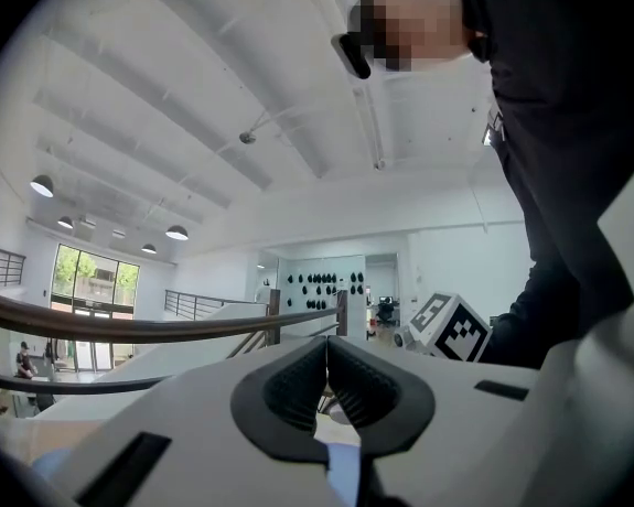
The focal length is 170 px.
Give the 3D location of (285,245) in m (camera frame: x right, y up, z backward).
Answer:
(-0.643, 0.167, -3.326)

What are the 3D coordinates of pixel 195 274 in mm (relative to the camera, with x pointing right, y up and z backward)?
(-3992, -692, -4837)

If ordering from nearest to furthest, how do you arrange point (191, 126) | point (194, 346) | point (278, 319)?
point (278, 319)
point (194, 346)
point (191, 126)

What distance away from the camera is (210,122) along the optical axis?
216.5cm

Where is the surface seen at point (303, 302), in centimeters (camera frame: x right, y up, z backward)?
(-40.7, -148.5, -492.0)

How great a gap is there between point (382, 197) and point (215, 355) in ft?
11.52

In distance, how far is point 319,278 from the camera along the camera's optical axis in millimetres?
4903

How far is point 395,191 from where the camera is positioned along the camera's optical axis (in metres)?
2.56

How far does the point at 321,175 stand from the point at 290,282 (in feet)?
11.06

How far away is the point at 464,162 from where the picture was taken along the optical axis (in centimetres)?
211.6

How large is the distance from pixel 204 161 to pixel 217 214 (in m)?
2.04

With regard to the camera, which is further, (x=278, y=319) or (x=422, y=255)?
(x=422, y=255)

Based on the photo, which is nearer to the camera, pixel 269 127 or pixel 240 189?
pixel 269 127

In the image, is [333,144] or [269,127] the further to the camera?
[333,144]

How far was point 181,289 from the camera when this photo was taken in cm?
512.0

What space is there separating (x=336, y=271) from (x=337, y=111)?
3766mm

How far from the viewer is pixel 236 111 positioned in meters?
2.03

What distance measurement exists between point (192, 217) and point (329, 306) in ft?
16.68

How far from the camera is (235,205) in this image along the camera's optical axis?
171.41 inches

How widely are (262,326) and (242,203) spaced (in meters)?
4.13

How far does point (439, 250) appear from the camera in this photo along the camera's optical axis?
208.0 centimetres

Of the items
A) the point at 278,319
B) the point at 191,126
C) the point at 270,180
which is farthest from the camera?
the point at 270,180

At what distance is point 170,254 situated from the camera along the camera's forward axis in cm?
580.9
